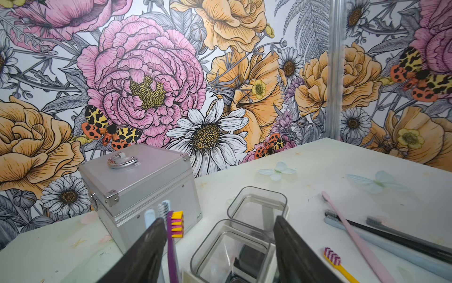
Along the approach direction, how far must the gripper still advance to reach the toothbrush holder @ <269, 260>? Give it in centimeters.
Around 3.6 cm
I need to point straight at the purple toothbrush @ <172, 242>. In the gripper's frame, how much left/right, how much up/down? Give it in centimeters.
4.6 cm to the left and 6.2 cm down
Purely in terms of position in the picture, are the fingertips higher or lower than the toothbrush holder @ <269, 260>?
Higher
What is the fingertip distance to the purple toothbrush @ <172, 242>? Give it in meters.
Around 0.082 m
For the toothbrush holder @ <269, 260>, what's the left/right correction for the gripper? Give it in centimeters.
5.3 cm to the right
